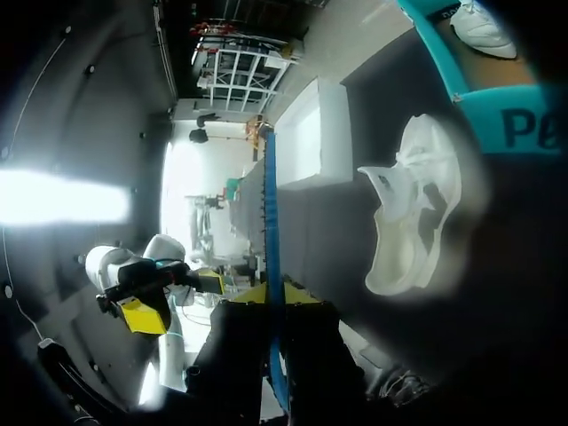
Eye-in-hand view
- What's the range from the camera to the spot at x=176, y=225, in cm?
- About 407 centimeters from the camera.
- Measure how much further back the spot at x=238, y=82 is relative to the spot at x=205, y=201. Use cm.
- The spot at x=238, y=82 is 176 centimeters farther back.
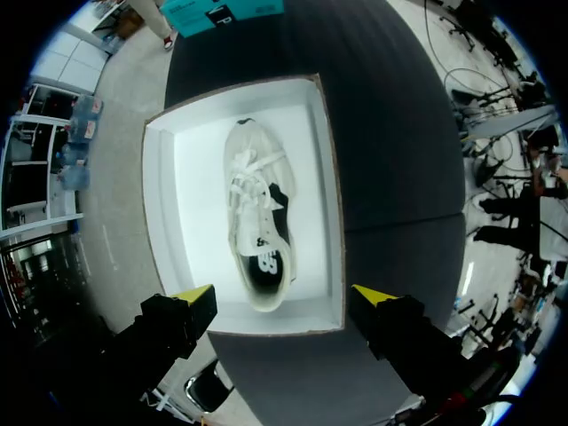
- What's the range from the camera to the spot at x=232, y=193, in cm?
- About 24 centimeters from the camera.
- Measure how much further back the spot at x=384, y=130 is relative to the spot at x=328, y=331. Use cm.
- The spot at x=384, y=130 is 5 centimeters farther back.
